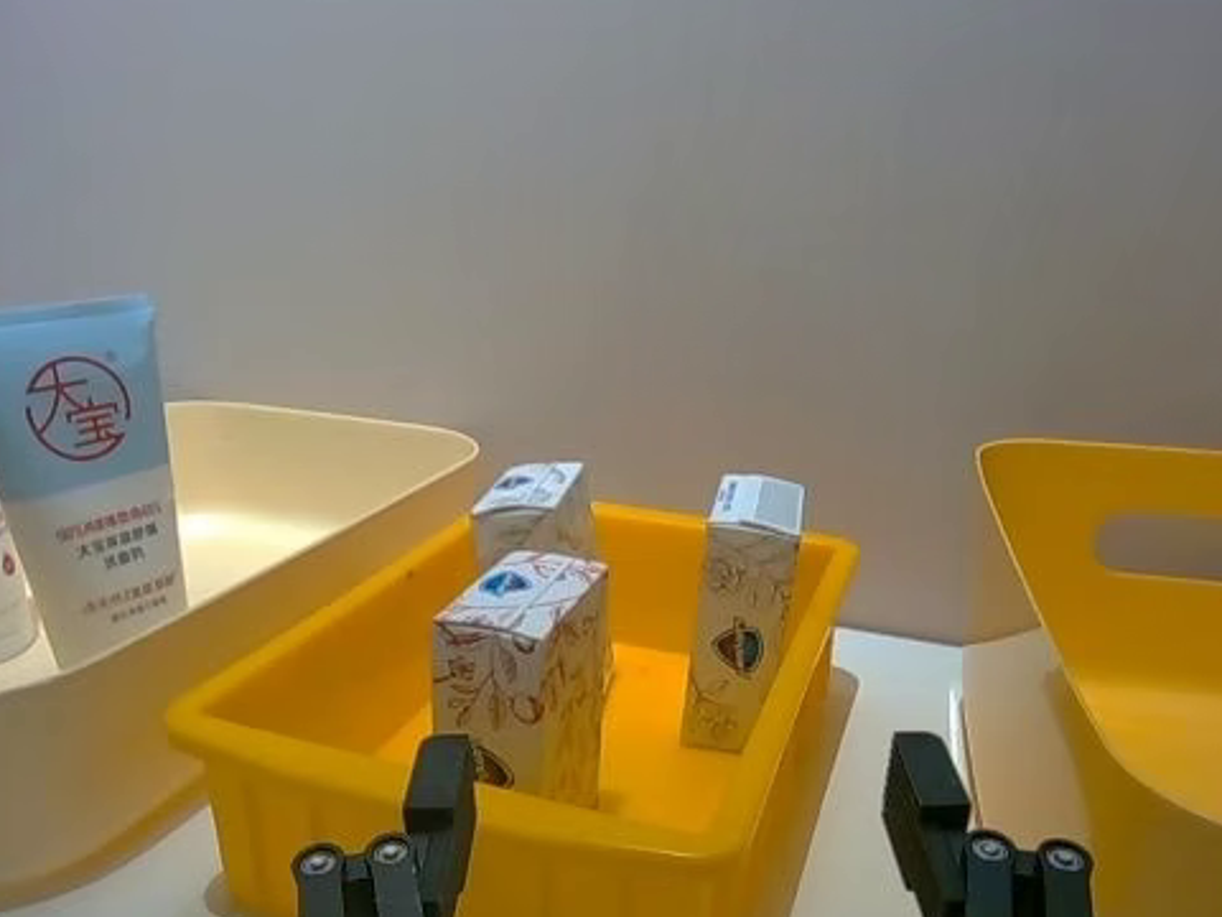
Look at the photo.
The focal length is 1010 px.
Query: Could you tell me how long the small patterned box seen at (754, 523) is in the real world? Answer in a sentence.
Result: It's about 111 mm long.
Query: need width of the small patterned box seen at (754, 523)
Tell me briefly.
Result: 32 mm wide.
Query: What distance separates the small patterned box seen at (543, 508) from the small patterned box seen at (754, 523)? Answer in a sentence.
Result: I'd say 79 mm.
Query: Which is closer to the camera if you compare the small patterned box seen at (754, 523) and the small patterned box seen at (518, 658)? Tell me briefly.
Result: The small patterned box seen at (518, 658), I think.
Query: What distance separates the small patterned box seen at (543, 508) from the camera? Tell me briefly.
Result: Approximately 379 mm.
